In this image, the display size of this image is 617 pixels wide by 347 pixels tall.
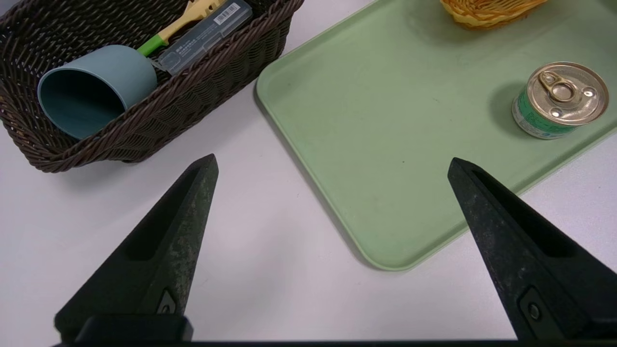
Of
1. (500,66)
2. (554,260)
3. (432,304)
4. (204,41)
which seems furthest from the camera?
(204,41)

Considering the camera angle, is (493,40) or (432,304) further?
(493,40)

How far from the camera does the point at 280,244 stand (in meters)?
0.313

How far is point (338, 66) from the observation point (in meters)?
0.364

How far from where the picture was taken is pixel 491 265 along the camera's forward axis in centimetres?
9.6

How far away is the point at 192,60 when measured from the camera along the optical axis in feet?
1.193

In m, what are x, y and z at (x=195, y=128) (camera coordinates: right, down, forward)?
(-0.134, -0.055, 0.370)

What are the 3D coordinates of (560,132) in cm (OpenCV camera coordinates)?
(23.5, -4.0, 28.6)

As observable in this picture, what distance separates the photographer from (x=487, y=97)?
32.6 centimetres

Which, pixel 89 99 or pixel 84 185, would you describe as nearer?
pixel 89 99

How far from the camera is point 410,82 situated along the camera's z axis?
0.344 meters

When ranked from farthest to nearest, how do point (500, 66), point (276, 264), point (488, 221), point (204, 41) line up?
point (204, 41) → point (500, 66) → point (276, 264) → point (488, 221)

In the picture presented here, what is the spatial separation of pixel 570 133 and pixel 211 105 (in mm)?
377

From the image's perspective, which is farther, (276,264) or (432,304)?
(276,264)

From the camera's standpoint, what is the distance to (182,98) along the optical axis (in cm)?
29.6

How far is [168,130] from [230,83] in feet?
0.282

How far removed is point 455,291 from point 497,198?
8.54 inches

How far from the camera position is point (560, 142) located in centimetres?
30.1

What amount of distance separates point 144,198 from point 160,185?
0.023 metres

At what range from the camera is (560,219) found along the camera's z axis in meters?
0.282

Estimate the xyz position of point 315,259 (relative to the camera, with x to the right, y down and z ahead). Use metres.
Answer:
(0.007, 0.082, 0.303)

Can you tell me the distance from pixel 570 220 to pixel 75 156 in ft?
1.438

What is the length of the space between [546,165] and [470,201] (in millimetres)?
257
